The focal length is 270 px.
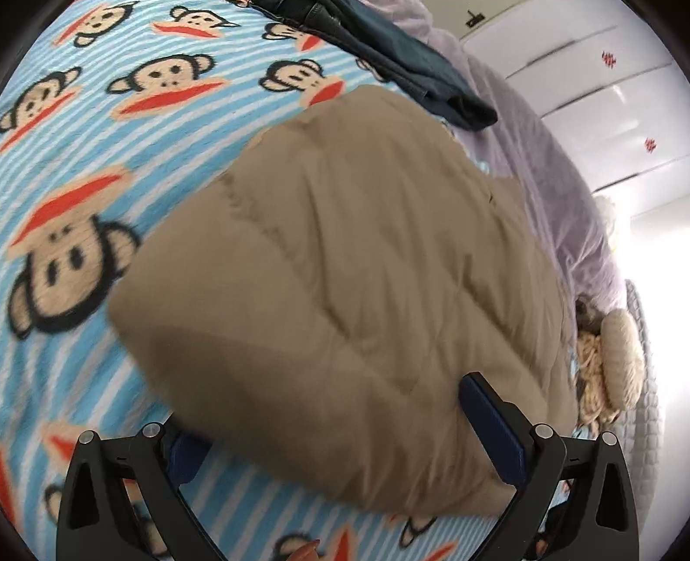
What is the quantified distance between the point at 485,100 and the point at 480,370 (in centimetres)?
76.9

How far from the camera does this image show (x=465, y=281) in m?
0.118

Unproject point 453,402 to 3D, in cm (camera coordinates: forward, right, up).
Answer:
(10.0, 4.6, -5.1)

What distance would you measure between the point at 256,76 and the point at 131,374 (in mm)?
206

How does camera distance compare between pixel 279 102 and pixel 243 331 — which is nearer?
pixel 243 331

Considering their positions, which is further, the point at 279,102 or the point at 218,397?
the point at 279,102

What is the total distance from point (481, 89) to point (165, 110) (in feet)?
2.577

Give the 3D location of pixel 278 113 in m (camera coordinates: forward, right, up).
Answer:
(0.154, -0.045, 0.113)

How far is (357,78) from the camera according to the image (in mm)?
228

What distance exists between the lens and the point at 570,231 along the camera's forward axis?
25.18 inches

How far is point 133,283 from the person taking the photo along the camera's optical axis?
61 mm

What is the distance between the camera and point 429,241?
0.369 feet

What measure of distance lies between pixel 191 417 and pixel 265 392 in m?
0.028

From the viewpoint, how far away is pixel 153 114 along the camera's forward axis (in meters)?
0.103

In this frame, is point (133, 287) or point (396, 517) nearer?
point (133, 287)

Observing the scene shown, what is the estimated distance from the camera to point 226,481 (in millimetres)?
86

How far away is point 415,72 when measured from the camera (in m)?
0.303

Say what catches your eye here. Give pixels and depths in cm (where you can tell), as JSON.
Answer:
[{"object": "lilac quilt", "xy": [540, 172], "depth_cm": 64.4}, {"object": "folded tan jacket", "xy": [344, 277], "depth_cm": 9.0}, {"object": "monkey-print fleece blanket", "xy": [83, 142]}]
